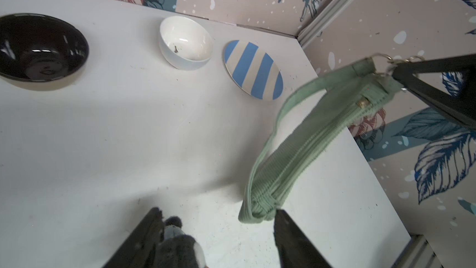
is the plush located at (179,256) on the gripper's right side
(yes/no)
No
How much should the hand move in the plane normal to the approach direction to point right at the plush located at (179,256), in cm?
3.8 left / 10.6 down
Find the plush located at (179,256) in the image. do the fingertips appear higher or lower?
Higher
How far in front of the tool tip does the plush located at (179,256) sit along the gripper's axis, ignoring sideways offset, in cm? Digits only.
3.6
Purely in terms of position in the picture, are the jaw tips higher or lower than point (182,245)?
Higher
